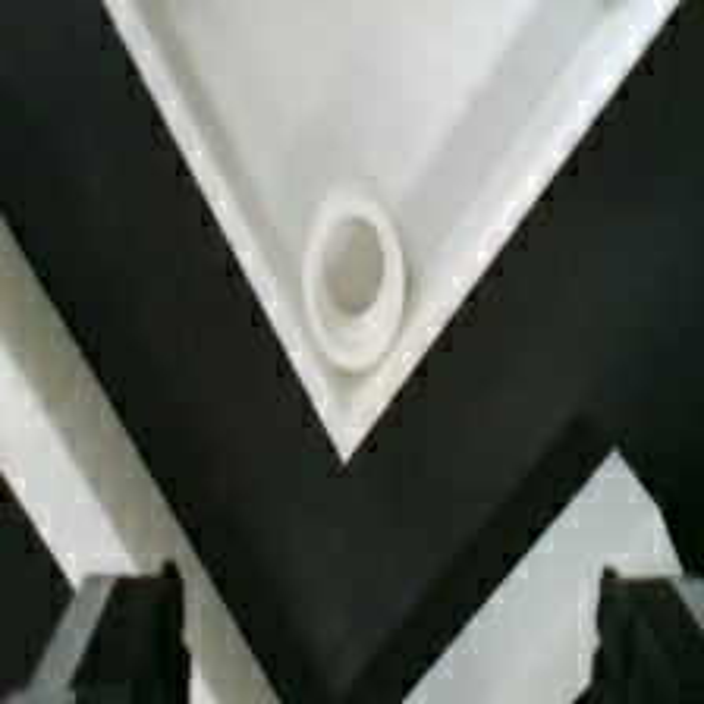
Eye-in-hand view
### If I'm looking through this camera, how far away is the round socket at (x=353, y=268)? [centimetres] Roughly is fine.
About 18 centimetres.

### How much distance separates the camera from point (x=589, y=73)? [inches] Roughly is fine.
It's about 6 inches away.

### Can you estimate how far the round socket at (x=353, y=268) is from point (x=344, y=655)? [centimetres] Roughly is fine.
About 10 centimetres.

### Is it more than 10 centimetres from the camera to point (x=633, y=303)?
yep

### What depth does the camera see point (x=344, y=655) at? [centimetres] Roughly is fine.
Estimated at 21 centimetres.

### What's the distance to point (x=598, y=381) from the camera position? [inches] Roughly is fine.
Maybe 8 inches.

